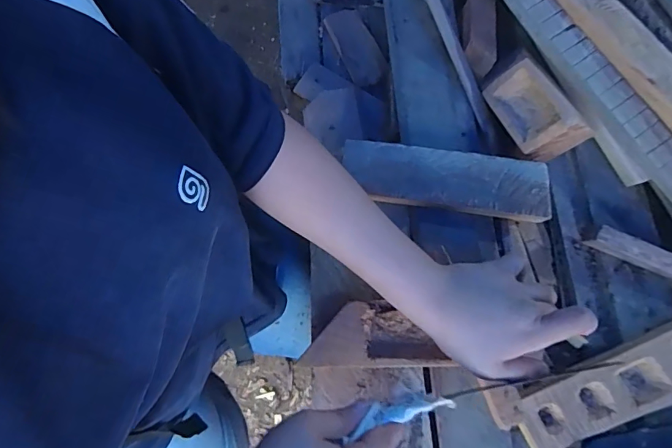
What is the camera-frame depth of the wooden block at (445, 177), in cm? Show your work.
Edges: (341, 161), (550, 193)
True size across the view ≈ 23.8 cm
Size in pixels = √((550 - 341)² + (193 - 161)²) = 211 px
Focal length ≈ 440 px
Distance from the camera = focal length · true size / size in pixels = 440 · 23.8 / 211 = 49.6 cm
